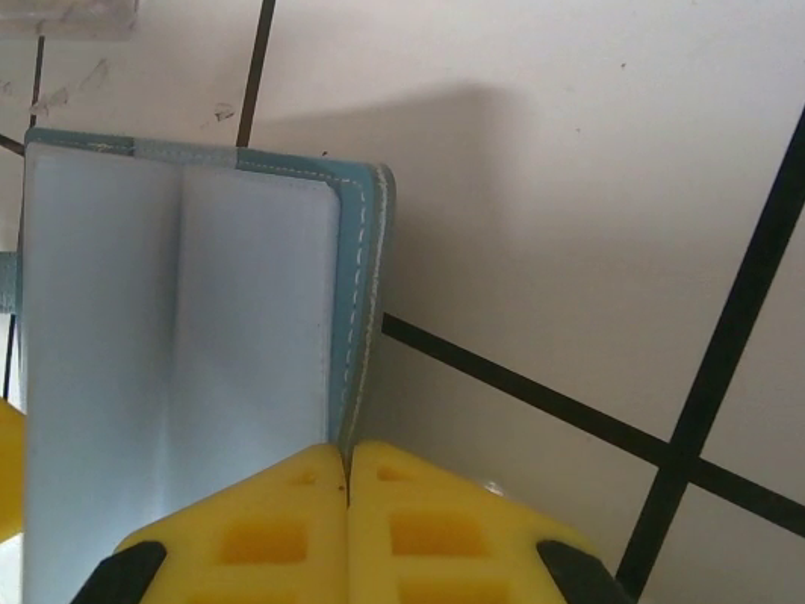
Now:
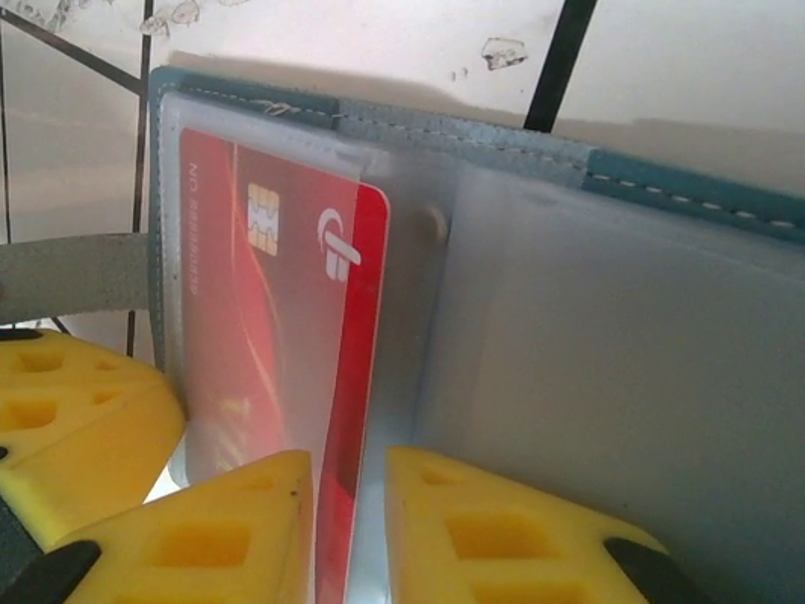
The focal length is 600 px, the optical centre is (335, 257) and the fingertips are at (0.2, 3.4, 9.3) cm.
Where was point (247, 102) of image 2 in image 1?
[83, 145]
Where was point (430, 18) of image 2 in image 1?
[189, 94]
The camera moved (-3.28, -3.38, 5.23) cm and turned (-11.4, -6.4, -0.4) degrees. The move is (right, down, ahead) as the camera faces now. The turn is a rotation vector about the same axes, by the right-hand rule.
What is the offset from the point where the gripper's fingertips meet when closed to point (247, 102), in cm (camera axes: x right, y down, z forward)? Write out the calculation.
Match in image 1: (83, 145)
Lens distortion: small
Without the rotation = (83, 145) rotated by (11.4, 6.4, 0.4) degrees = (148, 21)
Shift in x = 148 - 247 = -99 px
Pixels from centre = 148 - 335 = -187 px
Depth = (focal length × move right - pixels from centre × move ahead) / shift = (600 × (-3.28) - (-187) × 5.23) / (-99) = (-1968 - (-978.01)) / (-99) = -989.99 / (-99) = 10.0 cm
Right of the camera = (x - centre x) × depth / focal length = (247 - 335) × 10.0 / 600 = -1.5 cm
Down from the camera = (y - centre y) × depth / focal length = (102 - 257) × 10.0 / 600 = -2.6 cm
From the fingertips = (right, down, depth) - fingertips = (-1.5, -2.6, 10.0) - (0.2, 3.4, 9.3) = (-1.7, -6.0, 0.7) cm
Between the fingers? no
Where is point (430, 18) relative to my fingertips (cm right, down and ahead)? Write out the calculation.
Match in image 1: (189, 94)
Lens distortion: small
Without the rotation = (189, 94) rotated by (11.4, 6.4, 0.4) degrees = (252, -39)
Shift in x = 252 - 430 = -178 px
Pixels from centre = 252 - 335 = -83 px
Depth = (focal length × move right - pixels from centre × move ahead) / shift = (600 × (-3.28) - (-83) × 5.23) / (-178) = (-1968 - (-434.09)) / (-178) = -1533.91 / (-178) = 8.6 cm
Right of the camera = (x - centre x) × depth / focal length = (430 - 335) × 8.6 / 600 = 1.4 cm
Down from the camera = (y - centre y) × depth / focal length = (18 - 257) × 8.6 / 600 = -3.4 cm
From the fingertips = (right, down, depth) - fingertips = (1.4, -3.4, 8.6) - (0.2, 3.4, 9.3) = (1.2, -6.8, -0.7) cm
Between the fingers? no
